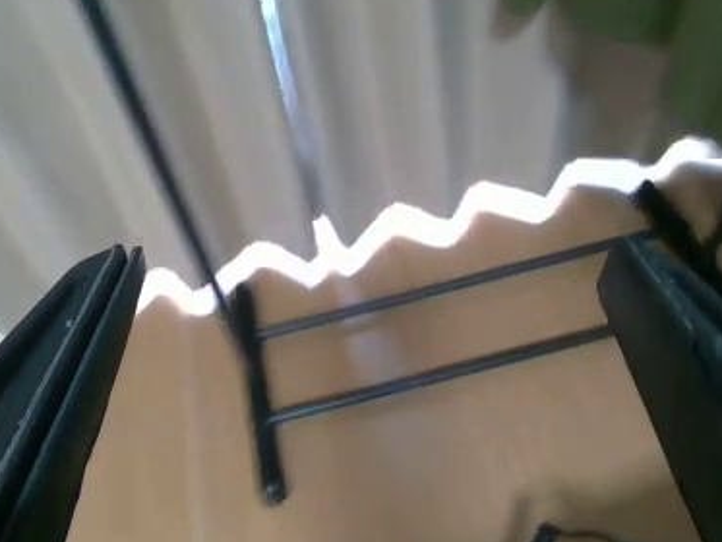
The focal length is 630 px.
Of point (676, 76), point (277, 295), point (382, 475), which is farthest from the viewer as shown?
point (277, 295)

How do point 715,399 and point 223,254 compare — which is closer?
point 715,399

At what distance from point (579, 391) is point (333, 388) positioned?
0.367 m

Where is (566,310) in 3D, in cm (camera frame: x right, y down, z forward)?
(32.4, 6.4, 103.4)

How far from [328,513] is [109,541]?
1.063 feet

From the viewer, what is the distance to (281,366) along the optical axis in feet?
3.383

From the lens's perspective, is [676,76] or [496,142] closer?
[676,76]

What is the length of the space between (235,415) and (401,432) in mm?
263

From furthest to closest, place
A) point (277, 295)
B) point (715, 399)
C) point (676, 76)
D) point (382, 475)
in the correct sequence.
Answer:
point (277, 295), point (382, 475), point (676, 76), point (715, 399)

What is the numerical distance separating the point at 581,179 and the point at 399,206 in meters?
0.332

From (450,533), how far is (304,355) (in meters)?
0.358

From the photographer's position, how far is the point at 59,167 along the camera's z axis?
91.8 cm

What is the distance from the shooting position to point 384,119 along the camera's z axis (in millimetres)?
1004

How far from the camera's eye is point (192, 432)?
0.980 m

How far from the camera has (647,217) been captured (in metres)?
1.132

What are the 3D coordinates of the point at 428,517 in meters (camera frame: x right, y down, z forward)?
(0.090, 0.336, 0.861)

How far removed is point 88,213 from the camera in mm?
1005

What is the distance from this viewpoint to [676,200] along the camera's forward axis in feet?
3.753

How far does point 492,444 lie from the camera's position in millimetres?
914

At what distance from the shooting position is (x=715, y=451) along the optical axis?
12.5 centimetres

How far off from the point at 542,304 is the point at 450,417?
25.0cm

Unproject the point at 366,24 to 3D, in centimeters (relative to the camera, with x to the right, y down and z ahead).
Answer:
(0.5, -33.5, 87.4)
